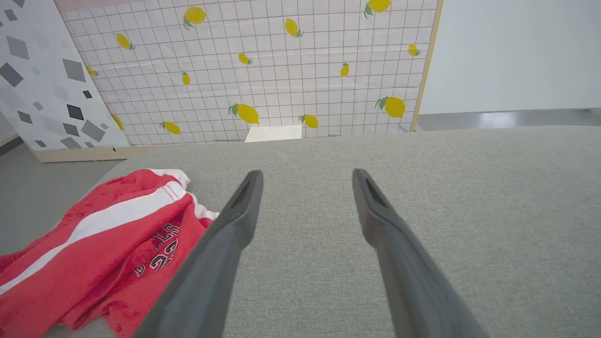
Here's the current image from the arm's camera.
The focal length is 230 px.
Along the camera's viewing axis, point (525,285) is 0.191m out.
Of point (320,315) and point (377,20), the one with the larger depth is point (377,20).
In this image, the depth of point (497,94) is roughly 1.020m.
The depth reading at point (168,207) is 0.255m.
